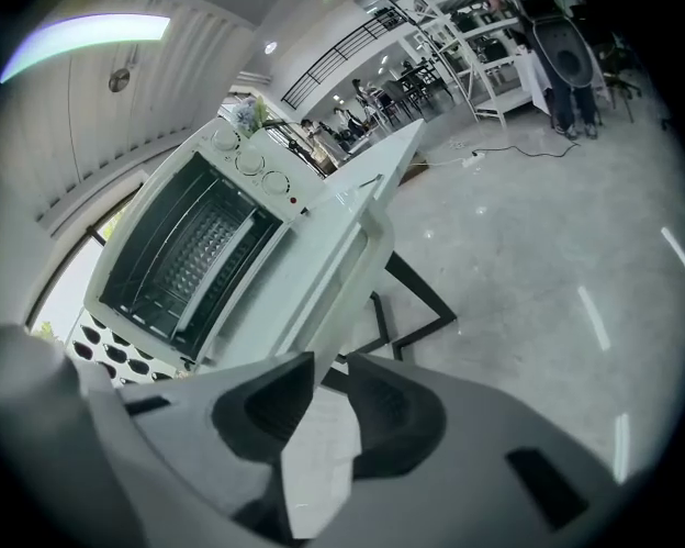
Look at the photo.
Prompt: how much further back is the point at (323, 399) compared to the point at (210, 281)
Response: Roughly 612 mm.

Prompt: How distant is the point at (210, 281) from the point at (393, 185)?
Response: Somewhere around 317 mm.

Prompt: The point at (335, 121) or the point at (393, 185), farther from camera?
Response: The point at (335, 121) is the farther one.

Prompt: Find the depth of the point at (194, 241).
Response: 241 mm or so.

